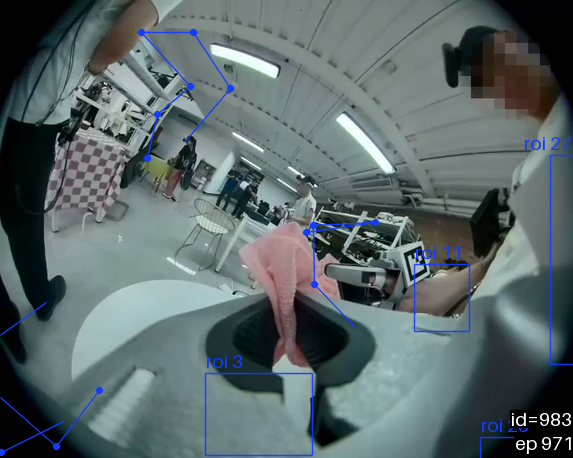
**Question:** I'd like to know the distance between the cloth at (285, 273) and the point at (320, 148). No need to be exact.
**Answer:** 358 cm

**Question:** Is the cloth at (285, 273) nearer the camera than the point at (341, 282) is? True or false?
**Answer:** True

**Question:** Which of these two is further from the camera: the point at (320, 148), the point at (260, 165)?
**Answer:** The point at (260, 165)

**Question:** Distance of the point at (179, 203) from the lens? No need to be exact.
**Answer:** 262 cm

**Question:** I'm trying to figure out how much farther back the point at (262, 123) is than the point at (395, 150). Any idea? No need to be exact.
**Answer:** 148 cm

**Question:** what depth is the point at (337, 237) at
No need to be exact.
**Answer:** 331 cm

